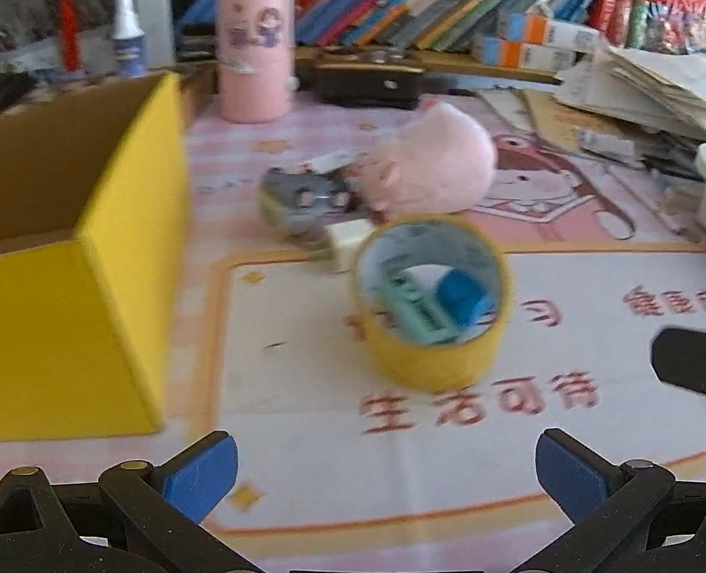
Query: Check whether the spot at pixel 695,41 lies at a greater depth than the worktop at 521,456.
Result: Yes
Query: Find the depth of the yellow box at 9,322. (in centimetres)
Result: 17.2 centimetres
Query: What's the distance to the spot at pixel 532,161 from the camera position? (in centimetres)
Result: 48.6 centimetres
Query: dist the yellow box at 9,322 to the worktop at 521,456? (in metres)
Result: 0.242 metres
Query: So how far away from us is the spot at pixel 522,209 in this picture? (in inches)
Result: 16.0 inches
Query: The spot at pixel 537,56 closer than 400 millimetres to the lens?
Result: No
